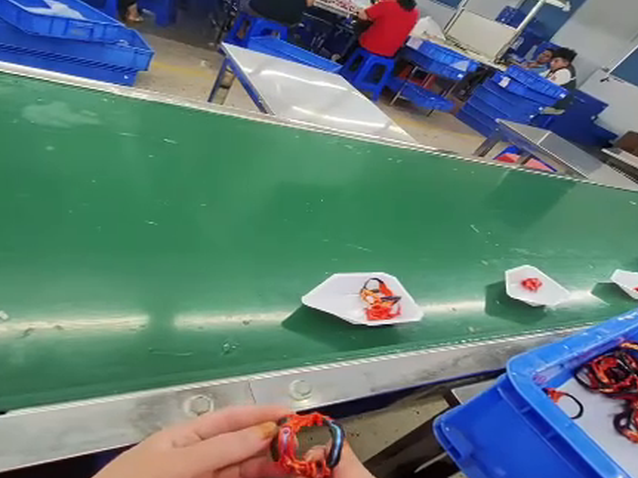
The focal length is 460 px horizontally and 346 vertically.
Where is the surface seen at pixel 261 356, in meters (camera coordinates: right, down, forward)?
(-0.046, 0.128, 0.398)

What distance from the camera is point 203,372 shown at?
1.202 feet

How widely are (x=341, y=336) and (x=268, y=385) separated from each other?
0.114 meters

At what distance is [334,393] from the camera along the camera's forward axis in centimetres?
38.9

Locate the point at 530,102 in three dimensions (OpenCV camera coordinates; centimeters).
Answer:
(209.4, -178.6, 434.3)

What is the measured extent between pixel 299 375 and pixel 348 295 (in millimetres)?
130

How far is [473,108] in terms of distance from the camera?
4609 mm

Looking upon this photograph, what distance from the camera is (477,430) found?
0.366 m

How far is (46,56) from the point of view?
6.774 ft

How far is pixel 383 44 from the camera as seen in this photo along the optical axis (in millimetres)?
3648

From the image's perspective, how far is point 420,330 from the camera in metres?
0.508

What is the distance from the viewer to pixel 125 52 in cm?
225.5

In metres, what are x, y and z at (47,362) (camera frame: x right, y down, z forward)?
(-0.184, 0.110, 0.334)

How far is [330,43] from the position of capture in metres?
4.638
